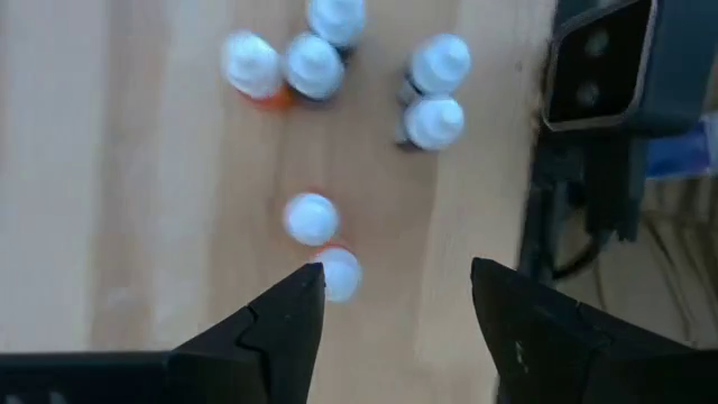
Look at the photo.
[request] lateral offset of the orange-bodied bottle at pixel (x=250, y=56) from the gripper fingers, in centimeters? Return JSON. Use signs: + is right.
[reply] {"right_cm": -4}
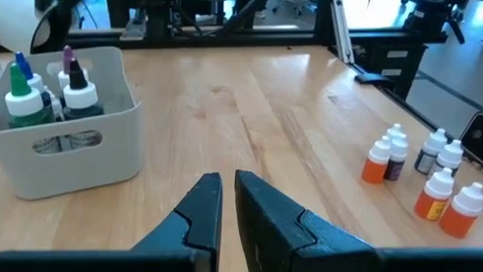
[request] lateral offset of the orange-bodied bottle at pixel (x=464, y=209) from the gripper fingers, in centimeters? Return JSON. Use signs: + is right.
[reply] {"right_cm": 20}
